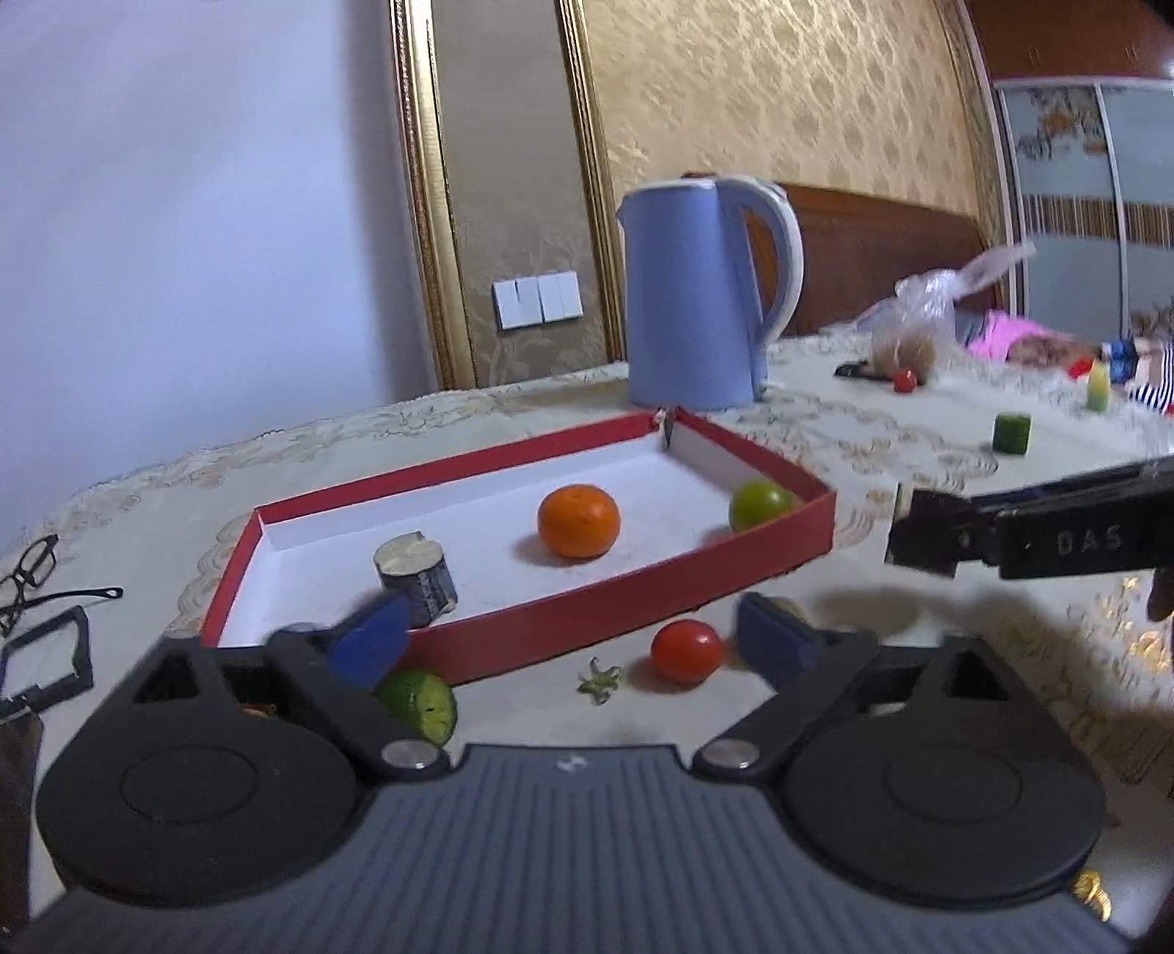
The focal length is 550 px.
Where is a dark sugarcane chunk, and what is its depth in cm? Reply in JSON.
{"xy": [415, 578], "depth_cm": 24.1}
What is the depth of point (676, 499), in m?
0.347
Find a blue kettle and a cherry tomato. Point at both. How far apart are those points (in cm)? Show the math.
Blue kettle: pixel (698, 294), depth ≈ 49.7 cm
Cherry tomato: pixel (687, 652), depth ≈ 19.2 cm
Gap in the image plane ≈ 24.5 cm
Depth gap = 49.7 - 19.2 = 30.5 cm
Straight-line distance = √(gap in the image plane² + depth gap²) = √(24.5² + 30.5²) = 39.1 cm
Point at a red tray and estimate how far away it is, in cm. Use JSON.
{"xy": [632, 588], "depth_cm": 21.9}
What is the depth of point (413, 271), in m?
0.949
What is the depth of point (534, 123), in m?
0.924
